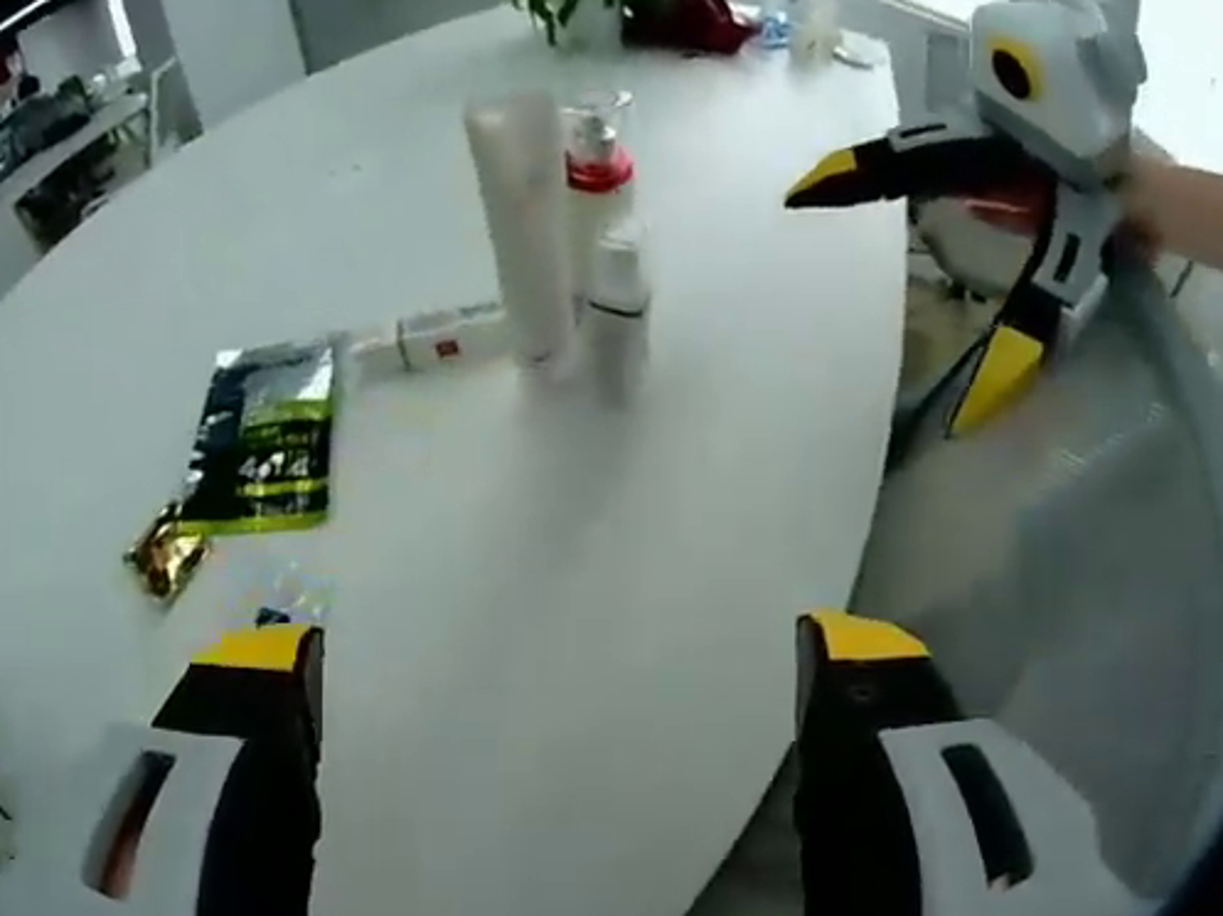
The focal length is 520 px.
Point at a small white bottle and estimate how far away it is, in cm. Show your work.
Position in the image: (621, 294)
Edges: (587, 311), (648, 313)
Apparent span = sqrt((648 - 587)^2 + (313 - 311)^2) = 61 px
Actual span: about 3.1 cm
Depth = focal length * actual span / apparent span = 520 * 3.1 / 61 = 26.4 cm
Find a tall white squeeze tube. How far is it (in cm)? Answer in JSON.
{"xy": [517, 139], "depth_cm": 20.5}
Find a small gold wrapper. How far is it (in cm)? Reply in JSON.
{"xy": [168, 557], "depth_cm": 25.9}
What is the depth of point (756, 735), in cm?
19.1
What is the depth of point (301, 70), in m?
2.375
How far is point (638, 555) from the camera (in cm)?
25.7
